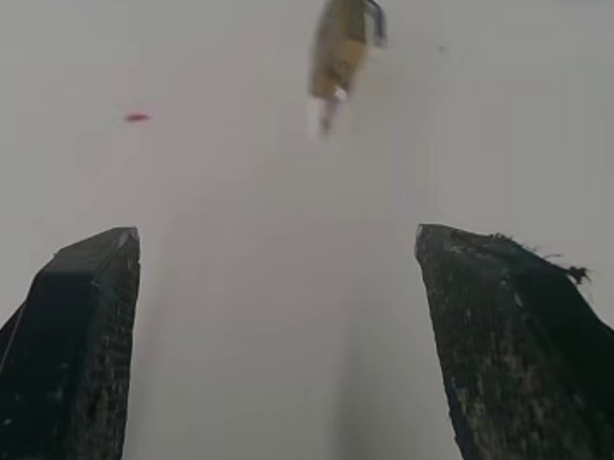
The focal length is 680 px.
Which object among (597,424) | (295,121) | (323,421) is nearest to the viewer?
(597,424)

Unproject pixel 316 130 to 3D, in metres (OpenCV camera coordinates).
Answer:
(0.002, -0.028, 0.189)

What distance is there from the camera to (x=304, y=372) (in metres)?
0.14

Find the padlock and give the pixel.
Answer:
(340, 47)

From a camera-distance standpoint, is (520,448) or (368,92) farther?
(368,92)

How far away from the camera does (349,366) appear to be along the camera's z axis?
14.5cm

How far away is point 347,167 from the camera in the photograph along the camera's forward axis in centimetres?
18.1

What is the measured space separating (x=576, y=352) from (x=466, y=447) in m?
0.03

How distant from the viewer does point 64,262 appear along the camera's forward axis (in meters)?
0.08

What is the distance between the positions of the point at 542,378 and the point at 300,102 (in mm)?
136

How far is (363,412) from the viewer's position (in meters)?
0.14

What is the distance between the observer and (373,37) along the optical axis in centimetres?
20.7

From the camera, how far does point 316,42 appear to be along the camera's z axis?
0.20 m

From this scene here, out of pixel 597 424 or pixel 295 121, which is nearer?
pixel 597 424

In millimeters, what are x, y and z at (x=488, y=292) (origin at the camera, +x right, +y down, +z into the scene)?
(21, 7, 82)

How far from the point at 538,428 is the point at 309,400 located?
0.07 meters

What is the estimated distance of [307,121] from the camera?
190 millimetres

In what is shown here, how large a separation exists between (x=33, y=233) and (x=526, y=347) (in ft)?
0.44
